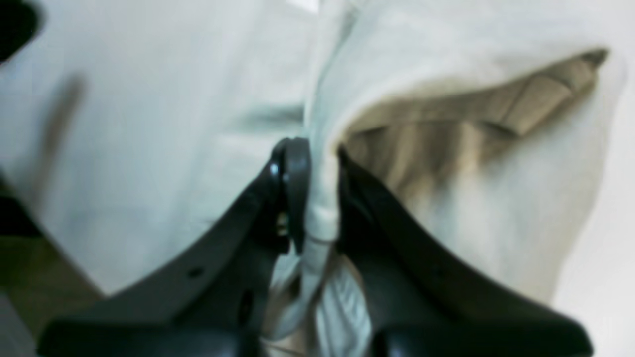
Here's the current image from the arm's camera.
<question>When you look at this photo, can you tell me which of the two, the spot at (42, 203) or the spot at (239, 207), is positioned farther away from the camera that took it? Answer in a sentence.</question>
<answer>I'd go with the spot at (42, 203).</answer>
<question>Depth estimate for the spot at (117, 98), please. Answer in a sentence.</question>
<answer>I'd estimate 191mm.</answer>
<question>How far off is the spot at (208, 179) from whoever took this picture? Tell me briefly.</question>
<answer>Depth: 181mm.</answer>
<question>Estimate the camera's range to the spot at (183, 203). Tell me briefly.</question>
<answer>183mm.</answer>
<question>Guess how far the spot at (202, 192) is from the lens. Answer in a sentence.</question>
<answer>That's 181mm.</answer>
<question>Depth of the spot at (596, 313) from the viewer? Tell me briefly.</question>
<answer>Maybe 149mm.</answer>
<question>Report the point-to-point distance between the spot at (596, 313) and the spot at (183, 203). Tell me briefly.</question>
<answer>About 256mm apart.</answer>
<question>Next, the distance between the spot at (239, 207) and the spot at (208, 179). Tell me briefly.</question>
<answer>Estimated: 111mm.</answer>
